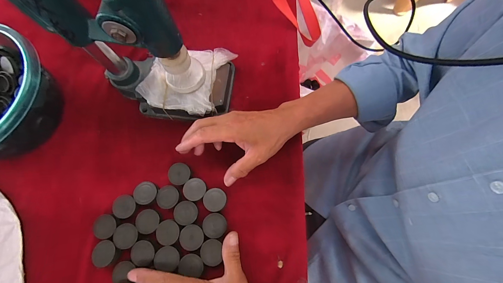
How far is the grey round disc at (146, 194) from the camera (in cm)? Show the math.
Edge pixels: (133, 192), (157, 192)
Real size ~ 3.5 cm
Size in pixels = 157 - 133 = 24 px
Focal length ~ 220 px
Distance = focal length * real size / size in pixels = 220 * 3.5 / 24 = 32.1 cm
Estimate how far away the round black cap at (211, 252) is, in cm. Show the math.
Edge pixels: (211, 239), (211, 266)
Real size ~ 3.7 cm
Size in pixels = 266 - 239 = 27 px
Distance = focal length * real size / size in pixels = 220 * 3.7 / 27 = 30.1 cm
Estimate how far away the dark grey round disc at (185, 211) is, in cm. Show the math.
Edge pixels: (185, 200), (185, 225)
Real size ~ 3.6 cm
Size in pixels = 225 - 200 = 25 px
Distance = focal length * real size / size in pixels = 220 * 3.6 / 25 = 31.7 cm
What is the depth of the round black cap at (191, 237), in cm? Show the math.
Edge pixels: (191, 224), (191, 251)
Real size ~ 3.7 cm
Size in pixels = 251 - 224 = 27 px
Distance = focal length * real size / size in pixels = 220 * 3.7 / 27 = 30.1 cm
